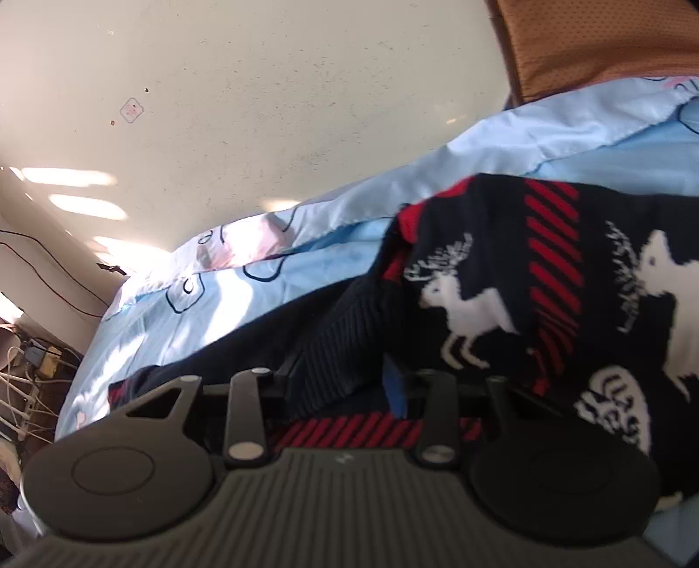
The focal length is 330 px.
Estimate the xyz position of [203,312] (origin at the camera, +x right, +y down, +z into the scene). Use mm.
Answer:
(-142, 27, 300)

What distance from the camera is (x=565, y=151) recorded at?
173 millimetres

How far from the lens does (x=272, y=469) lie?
0.05 m

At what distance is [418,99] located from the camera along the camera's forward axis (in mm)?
211

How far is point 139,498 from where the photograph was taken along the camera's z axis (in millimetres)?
38

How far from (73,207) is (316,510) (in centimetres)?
48.5

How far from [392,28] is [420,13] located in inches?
0.88

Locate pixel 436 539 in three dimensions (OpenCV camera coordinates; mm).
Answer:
(13, 37, 36)

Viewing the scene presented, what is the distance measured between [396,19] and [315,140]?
0.395 ft

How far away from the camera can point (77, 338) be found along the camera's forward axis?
1.863ft

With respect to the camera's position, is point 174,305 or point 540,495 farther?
point 174,305

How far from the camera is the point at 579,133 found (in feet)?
0.55

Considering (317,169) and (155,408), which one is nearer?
(155,408)

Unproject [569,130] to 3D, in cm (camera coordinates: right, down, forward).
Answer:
(15.9, -11.0, 17.4)

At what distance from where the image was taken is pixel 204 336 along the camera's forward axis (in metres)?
0.28

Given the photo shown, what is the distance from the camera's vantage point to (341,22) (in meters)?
0.17

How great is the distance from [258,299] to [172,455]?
8.57 inches

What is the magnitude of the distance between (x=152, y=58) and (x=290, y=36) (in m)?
0.12

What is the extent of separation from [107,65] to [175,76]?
0.259 feet

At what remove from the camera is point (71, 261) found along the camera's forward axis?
0.42m

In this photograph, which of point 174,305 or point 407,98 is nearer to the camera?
point 407,98

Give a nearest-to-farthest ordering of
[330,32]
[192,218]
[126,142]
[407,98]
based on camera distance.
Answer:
[330,32] → [407,98] → [126,142] → [192,218]

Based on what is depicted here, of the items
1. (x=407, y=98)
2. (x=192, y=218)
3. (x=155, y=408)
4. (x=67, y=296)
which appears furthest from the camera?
(x=67, y=296)
